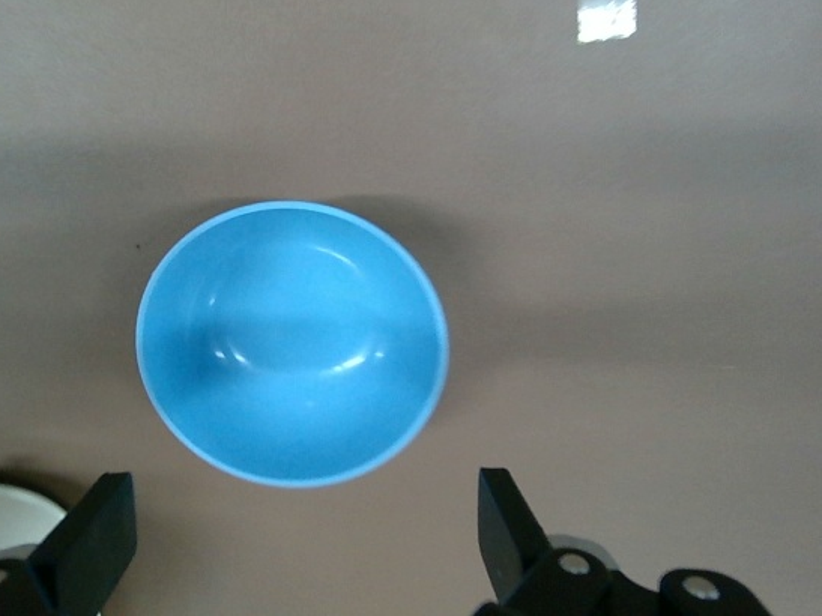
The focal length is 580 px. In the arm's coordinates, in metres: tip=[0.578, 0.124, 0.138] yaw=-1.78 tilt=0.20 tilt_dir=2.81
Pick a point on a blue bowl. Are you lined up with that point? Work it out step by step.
Blue bowl: pixel (292, 331)
Spot straight below the gripper: (331, 306)
Offset right in the image ≈ -0.021 m
Offset up in the image ≈ -0.013 m
Image right, in the arm's axes = (cos(yaw), sin(yaw)) = (cos(-1.78), sin(-1.78)) = (-0.208, -0.978)
Image up, in the arm's axes = (-sin(yaw), cos(yaw)) = (0.978, -0.208)
Move = offset right * image right + offset up * image up = -0.021 * (-0.208, -0.978) + (-0.013) * (0.978, -0.208) = (-0.008, 0.023) m
Goal = tip + move = (0.578, 0.124) + (-0.008, 0.023) = (0.570, 0.147) m
Length of the move = sqrt((-0.008)^2 + 0.023^2) = 0.024 m
Lined up (within 0.02 m)? 0.024 >= 0.02, so no
